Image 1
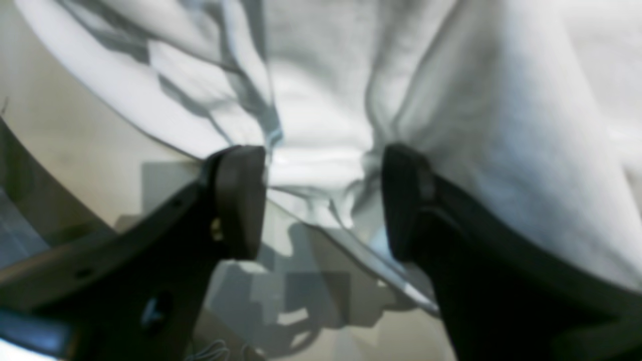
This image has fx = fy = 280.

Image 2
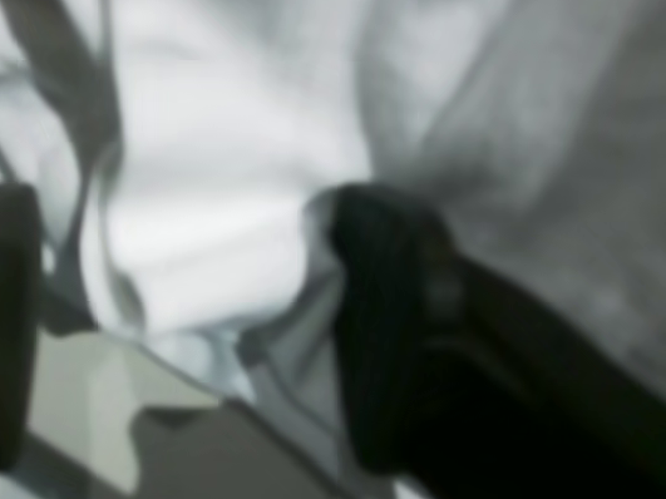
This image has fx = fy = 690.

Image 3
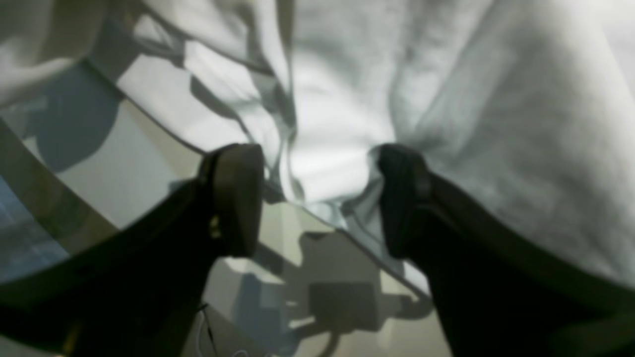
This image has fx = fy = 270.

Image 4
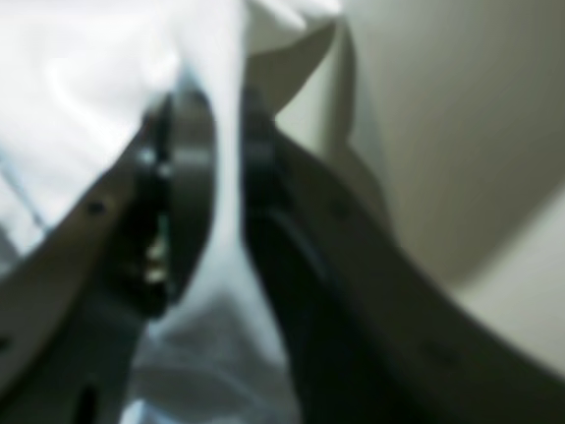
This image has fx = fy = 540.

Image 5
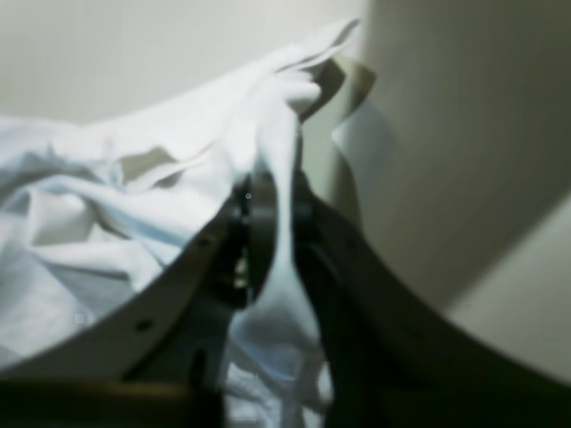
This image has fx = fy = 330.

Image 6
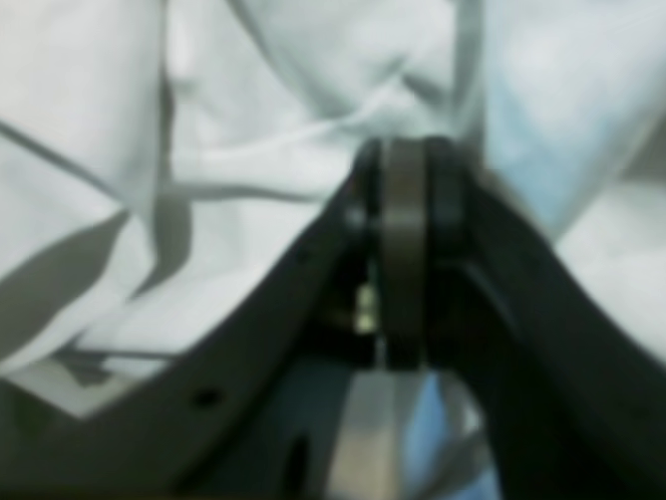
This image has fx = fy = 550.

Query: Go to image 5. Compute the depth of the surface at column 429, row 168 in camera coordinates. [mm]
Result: About 195 mm from the camera.
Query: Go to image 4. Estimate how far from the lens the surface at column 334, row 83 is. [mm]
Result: Roughly 237 mm.
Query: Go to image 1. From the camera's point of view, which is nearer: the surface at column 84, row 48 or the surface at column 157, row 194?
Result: It looks like the surface at column 84, row 48 is nearer.
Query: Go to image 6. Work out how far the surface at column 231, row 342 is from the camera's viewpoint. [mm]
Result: 72 mm, roughly.
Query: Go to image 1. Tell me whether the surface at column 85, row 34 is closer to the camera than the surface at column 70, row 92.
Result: Yes.
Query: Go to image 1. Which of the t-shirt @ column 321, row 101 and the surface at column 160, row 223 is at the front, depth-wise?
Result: the surface at column 160, row 223
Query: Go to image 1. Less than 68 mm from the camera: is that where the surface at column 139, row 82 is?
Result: No.
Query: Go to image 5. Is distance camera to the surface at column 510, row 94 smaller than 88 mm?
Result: No.
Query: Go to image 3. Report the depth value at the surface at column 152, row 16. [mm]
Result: 139 mm from the camera.
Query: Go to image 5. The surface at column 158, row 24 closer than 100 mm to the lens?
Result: No.
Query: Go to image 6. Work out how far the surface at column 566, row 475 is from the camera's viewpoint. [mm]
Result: Roughly 61 mm from the viewpoint.
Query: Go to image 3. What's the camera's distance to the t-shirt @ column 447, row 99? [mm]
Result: It's 120 mm away.
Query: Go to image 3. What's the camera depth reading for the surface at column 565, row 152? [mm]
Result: Depth: 103 mm.
